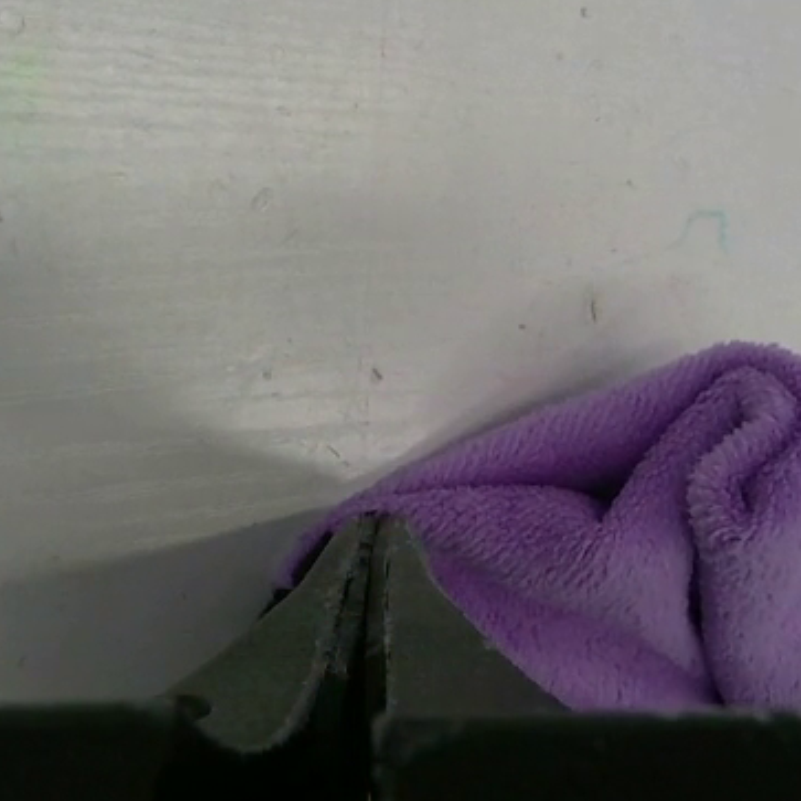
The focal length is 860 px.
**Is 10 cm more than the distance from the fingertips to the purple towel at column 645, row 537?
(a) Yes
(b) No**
(a)

